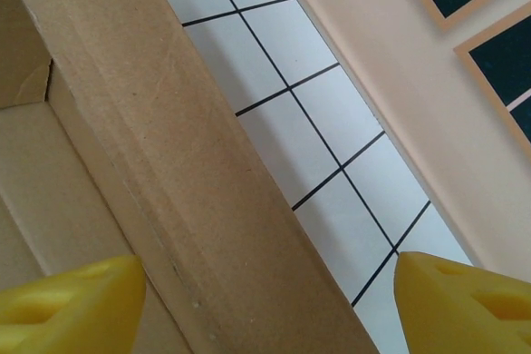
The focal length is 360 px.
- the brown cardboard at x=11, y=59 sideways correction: 13.7 centimetres to the left
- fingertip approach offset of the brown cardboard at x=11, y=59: 12.2 centimetres
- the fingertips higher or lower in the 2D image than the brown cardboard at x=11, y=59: lower
